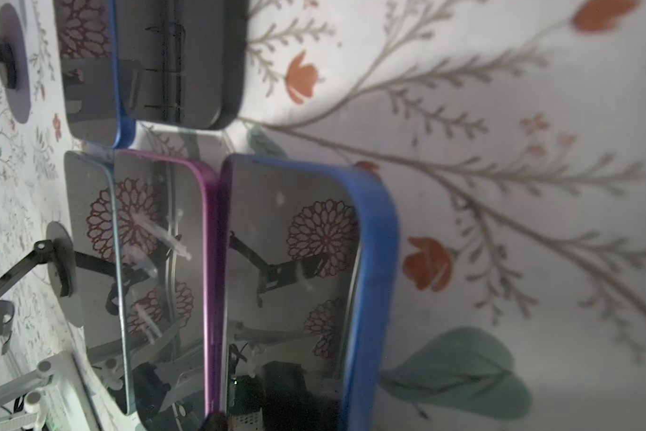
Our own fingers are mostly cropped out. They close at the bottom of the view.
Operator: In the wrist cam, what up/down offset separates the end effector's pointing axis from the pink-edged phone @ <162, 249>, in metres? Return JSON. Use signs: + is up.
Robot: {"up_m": 0.028}
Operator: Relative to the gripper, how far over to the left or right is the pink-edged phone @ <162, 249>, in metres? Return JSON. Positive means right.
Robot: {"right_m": -0.047}
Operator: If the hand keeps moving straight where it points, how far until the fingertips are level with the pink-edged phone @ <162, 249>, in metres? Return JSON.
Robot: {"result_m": 0.057}
